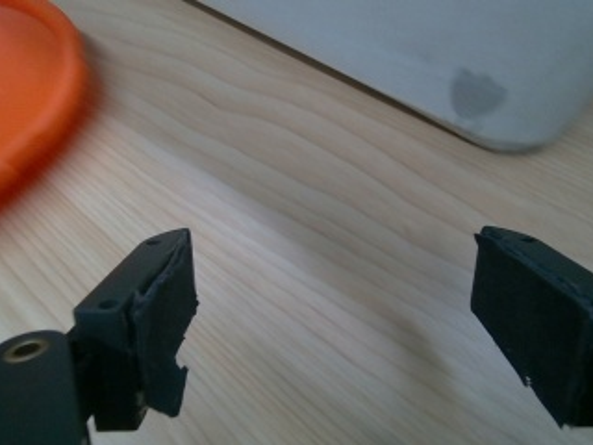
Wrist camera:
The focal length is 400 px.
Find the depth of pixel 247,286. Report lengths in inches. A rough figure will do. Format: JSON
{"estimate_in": 5}
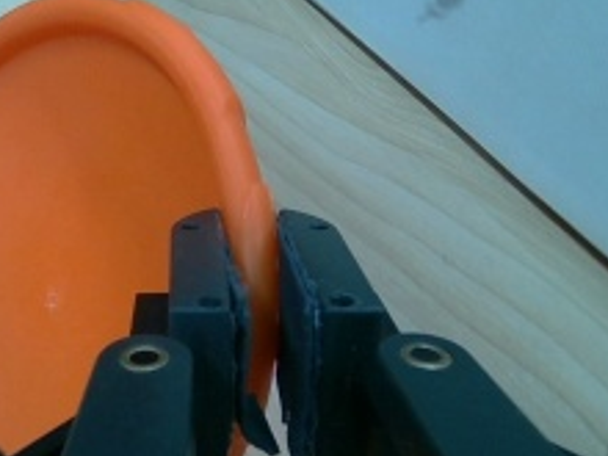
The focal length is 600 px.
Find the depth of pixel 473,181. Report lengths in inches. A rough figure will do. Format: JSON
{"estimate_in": 9}
